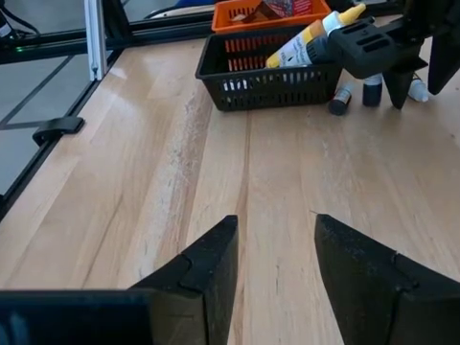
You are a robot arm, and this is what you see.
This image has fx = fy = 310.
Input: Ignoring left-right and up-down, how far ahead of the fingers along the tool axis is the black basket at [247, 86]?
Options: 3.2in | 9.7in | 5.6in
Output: 9.7in
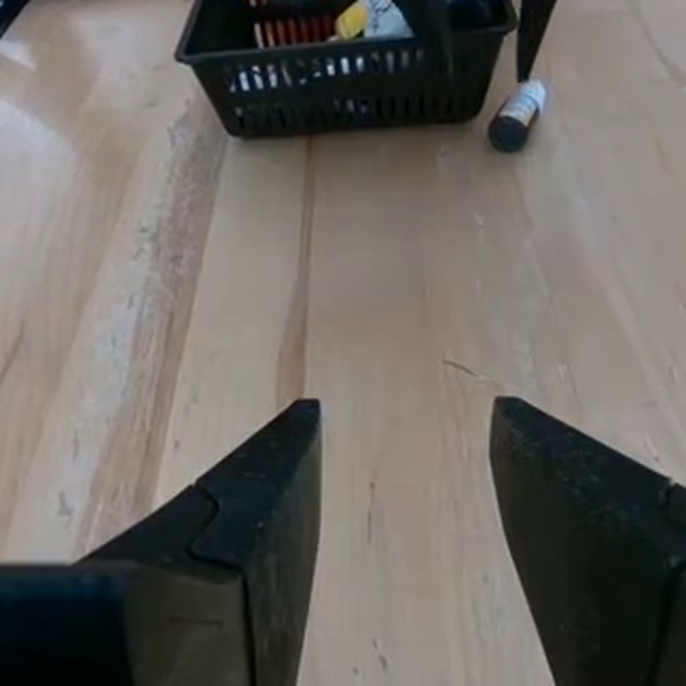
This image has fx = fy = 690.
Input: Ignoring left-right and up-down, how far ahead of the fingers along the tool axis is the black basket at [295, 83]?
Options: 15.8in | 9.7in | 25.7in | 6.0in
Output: 9.7in
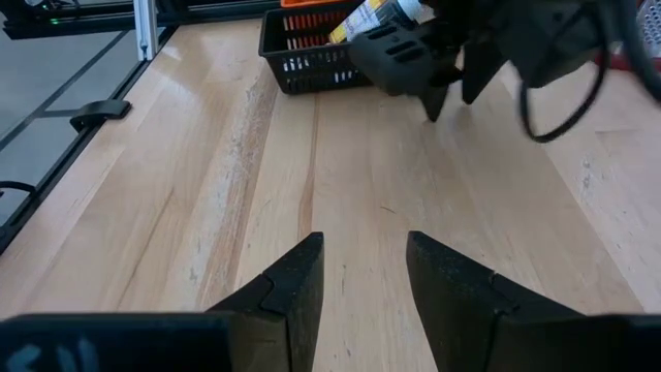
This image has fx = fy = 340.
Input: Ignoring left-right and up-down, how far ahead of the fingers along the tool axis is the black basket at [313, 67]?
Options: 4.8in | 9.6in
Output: 9.6in
